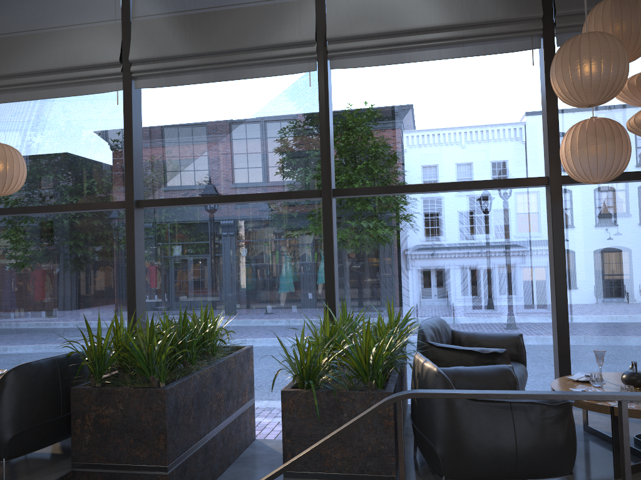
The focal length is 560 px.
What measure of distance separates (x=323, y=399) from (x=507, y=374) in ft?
4.22

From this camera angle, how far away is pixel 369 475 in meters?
3.36

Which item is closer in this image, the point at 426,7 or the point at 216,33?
the point at 426,7

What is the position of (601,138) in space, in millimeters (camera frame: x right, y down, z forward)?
(1937, -702, 3829)

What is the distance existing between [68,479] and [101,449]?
1.00ft

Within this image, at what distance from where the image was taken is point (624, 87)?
392cm

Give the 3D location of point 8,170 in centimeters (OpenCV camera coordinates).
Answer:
(-271, -60, 483)

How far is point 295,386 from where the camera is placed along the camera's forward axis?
144 inches

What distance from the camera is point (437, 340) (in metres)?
4.62

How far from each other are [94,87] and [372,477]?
4.79 m

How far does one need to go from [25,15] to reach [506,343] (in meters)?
5.99

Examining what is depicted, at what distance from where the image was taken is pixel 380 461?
335cm

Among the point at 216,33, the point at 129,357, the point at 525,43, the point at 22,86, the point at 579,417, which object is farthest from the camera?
the point at 22,86

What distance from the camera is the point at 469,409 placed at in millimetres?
2953

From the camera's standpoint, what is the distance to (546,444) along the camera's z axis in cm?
290

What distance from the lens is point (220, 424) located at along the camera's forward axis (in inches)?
177

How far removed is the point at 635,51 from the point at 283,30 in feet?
10.1

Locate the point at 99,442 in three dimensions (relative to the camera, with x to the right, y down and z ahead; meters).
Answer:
(-1.48, 1.35, 3.71)

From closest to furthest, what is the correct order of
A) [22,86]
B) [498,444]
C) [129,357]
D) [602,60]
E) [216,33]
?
[498,444]
[602,60]
[129,357]
[216,33]
[22,86]

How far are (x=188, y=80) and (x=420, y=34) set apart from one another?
7.72 feet

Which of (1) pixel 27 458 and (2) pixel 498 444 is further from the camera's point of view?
(1) pixel 27 458

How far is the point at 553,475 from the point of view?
115 inches

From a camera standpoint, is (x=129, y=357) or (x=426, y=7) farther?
(x=426, y=7)
